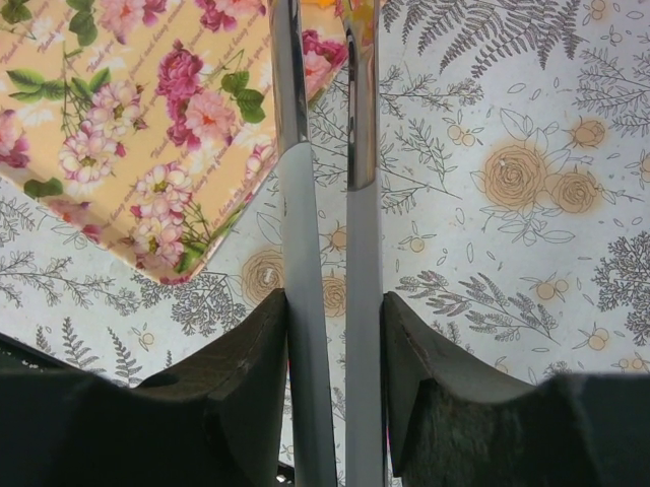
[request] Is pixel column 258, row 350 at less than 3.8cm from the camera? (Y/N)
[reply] N.
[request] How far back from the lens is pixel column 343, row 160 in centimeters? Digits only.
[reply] 28.6
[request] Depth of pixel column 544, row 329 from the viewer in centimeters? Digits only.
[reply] 28.0
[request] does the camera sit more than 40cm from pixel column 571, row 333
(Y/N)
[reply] N.
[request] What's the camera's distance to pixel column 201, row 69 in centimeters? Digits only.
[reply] 28.5
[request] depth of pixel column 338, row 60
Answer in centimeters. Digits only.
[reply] 27.5
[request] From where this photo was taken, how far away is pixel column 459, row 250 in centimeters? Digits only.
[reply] 28.3
